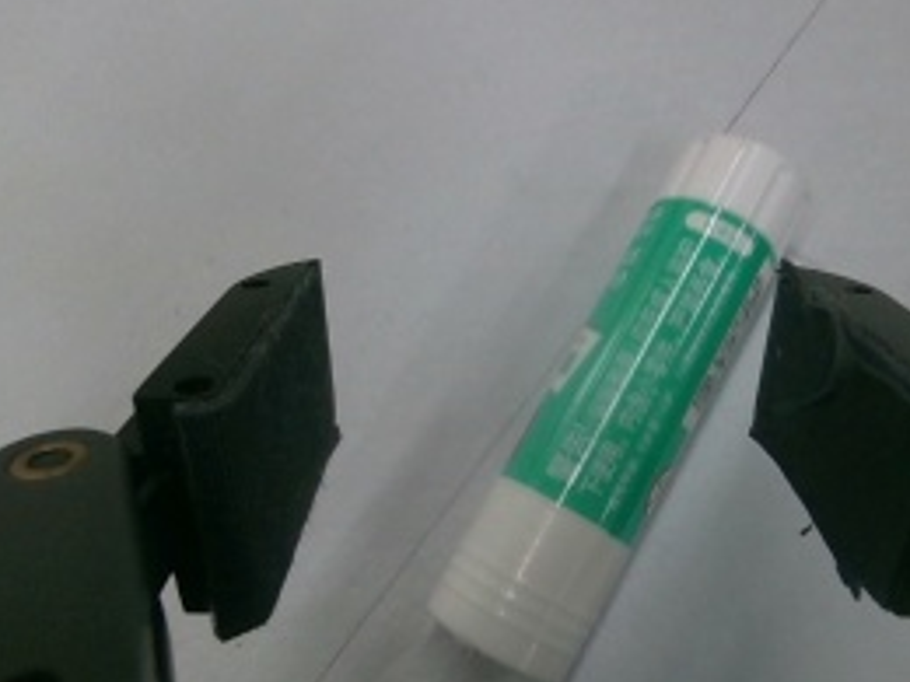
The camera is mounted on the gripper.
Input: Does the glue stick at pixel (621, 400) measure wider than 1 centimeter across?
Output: Yes.
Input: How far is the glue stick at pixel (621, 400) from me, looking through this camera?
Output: Its depth is about 4.8 inches.
